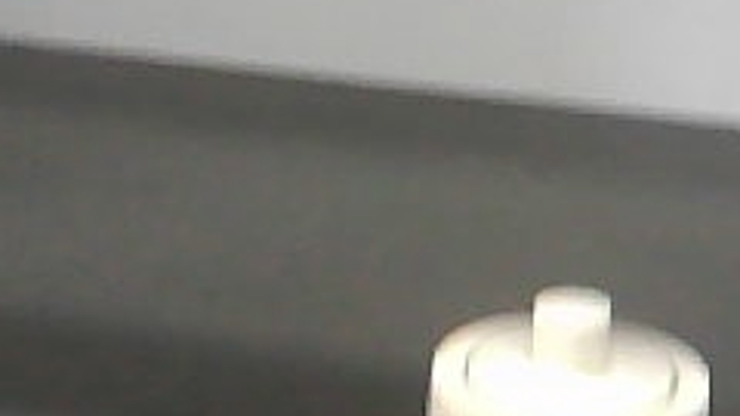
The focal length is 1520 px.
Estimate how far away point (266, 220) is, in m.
0.777
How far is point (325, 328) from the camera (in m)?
0.655
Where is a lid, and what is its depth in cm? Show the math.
Location: (541, 389)
Endpoints: (433, 389), (707, 389)
Size in the image = 707 - 433 = 274 px
True size ≈ 7.8 cm
Distance = focal length * true size / size in the image = 1520 * 7.8 / 274 = 43.3 cm
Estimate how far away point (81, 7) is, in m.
1.086
